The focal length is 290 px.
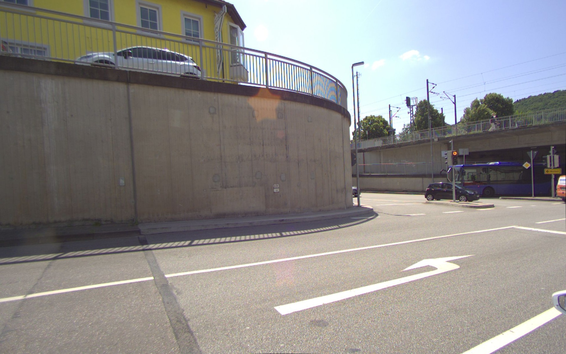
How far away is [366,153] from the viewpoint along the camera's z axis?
137 ft

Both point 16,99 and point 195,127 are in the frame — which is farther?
point 195,127

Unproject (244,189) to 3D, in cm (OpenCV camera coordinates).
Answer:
(-141, 36, 1019)

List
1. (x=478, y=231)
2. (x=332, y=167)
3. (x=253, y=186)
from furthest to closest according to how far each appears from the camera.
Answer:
(x=332, y=167) > (x=253, y=186) > (x=478, y=231)

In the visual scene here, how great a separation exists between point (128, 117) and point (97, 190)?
2.11m

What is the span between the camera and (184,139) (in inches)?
358

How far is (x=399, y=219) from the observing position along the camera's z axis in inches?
418

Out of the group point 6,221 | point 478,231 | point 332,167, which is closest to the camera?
point 6,221

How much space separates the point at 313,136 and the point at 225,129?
4.02 meters

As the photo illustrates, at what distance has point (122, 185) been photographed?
26.9ft

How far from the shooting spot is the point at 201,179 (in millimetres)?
9375

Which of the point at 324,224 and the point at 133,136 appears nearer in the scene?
the point at 133,136

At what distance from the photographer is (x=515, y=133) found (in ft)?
97.9

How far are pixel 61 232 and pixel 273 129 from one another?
6.95m

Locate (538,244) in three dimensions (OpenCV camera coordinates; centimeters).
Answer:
(597, 147, 684)

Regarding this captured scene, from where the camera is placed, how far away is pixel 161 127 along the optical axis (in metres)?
8.74

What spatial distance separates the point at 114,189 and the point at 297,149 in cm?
644

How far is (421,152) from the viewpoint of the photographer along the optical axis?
121 feet

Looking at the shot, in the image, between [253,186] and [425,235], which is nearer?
[425,235]

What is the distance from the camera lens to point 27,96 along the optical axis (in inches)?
281

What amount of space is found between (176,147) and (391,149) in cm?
3607

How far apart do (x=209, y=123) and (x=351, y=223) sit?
18.5 ft

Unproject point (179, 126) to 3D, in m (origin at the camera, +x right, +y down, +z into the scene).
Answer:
(-3.29, -1.57, 9.00)
